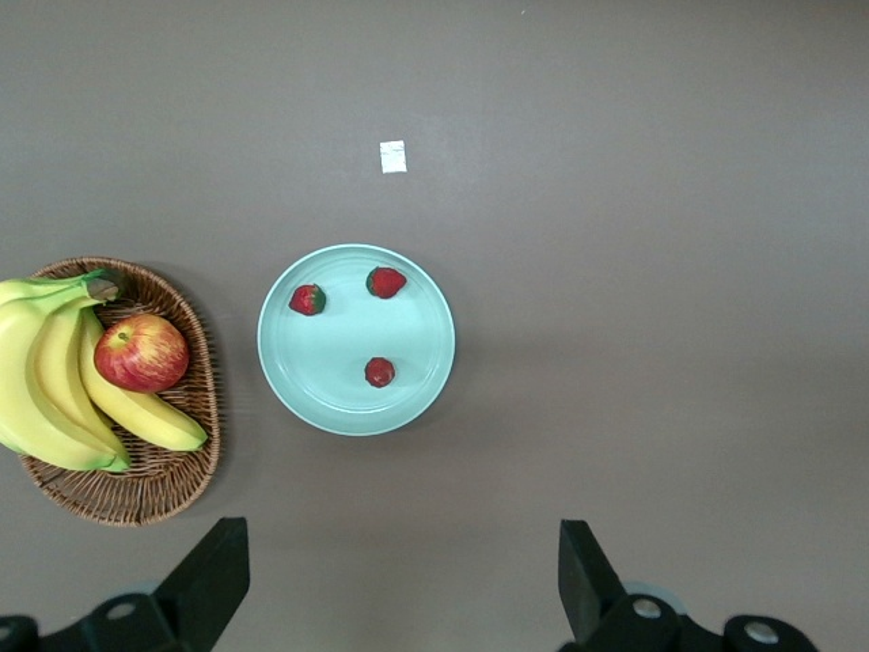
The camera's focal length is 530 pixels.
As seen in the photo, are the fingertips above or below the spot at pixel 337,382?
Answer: below
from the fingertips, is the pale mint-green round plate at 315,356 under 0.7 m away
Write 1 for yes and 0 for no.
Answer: 1
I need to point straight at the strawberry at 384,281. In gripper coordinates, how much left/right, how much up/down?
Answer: 0.043 m left and 0.080 m up
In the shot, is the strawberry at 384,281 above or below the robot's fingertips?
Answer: above
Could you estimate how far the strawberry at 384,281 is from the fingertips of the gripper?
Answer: 0.372 m
